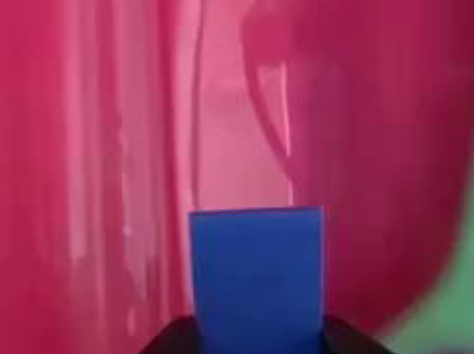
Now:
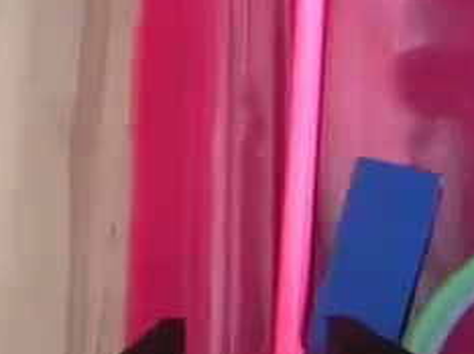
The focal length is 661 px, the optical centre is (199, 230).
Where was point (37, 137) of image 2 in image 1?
out of view
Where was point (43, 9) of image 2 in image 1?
out of view
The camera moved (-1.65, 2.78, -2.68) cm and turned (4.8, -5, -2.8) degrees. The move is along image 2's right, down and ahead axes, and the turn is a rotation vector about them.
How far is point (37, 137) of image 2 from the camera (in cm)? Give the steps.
In image 1: out of view, so can't triangulate
Depth ~ 20.4 cm
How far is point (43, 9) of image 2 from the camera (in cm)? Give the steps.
In image 1: out of view, so can't triangulate
Depth ~ 21.3 cm
